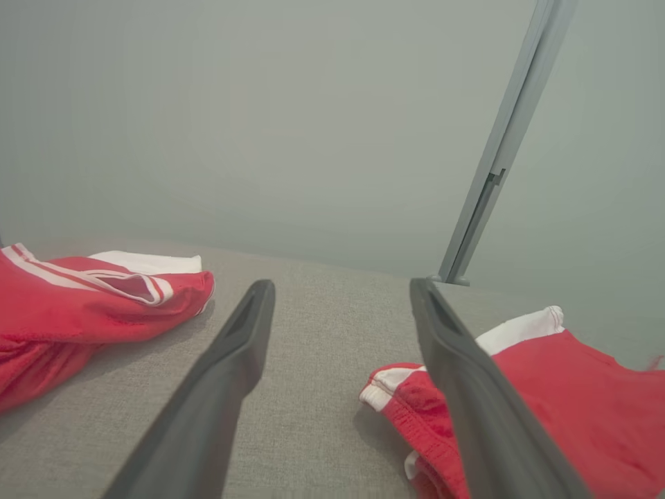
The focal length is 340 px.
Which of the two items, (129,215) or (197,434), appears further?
(129,215)

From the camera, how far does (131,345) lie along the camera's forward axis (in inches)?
10.49

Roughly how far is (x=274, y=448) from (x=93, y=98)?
64.8 centimetres

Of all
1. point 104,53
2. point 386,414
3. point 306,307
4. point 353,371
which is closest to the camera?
point 386,414

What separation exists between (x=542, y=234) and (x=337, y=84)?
56.1 centimetres

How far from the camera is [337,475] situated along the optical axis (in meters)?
0.205

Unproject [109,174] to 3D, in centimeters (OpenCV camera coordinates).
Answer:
(-41.4, -14.0, 64.6)

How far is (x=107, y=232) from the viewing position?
699 mm

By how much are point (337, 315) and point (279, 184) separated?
396 mm

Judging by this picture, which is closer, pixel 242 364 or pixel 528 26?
pixel 242 364

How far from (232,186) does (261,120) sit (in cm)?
14.0

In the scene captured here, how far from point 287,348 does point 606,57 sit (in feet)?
2.487

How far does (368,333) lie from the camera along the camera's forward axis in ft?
1.074

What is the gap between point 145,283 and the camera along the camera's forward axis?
24.9 cm

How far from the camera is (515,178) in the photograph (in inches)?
27.46

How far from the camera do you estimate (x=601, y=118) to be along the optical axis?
0.638 m

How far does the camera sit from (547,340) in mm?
336

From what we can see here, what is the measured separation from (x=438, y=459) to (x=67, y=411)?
22.1 cm

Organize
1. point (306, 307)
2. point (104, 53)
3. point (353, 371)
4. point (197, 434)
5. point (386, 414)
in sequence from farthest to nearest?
point (104, 53), point (306, 307), point (353, 371), point (386, 414), point (197, 434)

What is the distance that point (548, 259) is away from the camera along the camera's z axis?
0.794 meters

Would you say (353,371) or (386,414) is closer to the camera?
(386,414)

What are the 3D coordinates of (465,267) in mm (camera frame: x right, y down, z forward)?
(314, 44, 797)

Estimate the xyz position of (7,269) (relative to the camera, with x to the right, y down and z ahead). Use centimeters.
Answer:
(-24.4, 1.5, 26.0)
